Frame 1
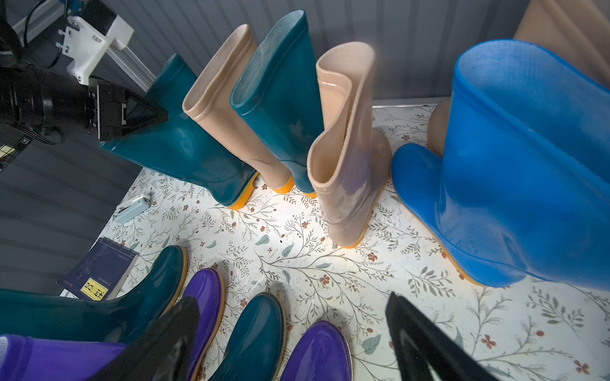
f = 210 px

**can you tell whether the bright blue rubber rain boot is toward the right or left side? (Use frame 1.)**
right

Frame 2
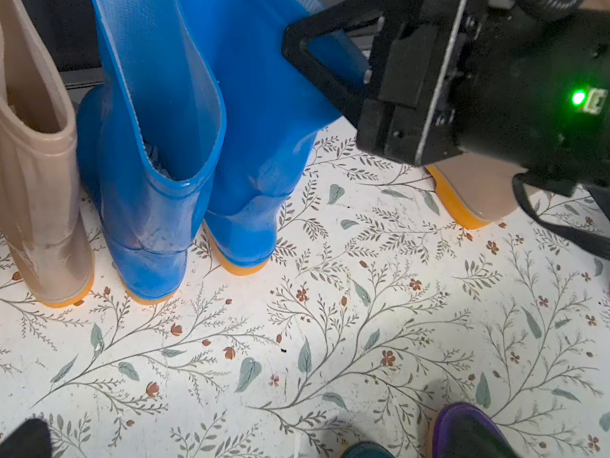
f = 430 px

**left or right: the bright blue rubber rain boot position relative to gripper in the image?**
left

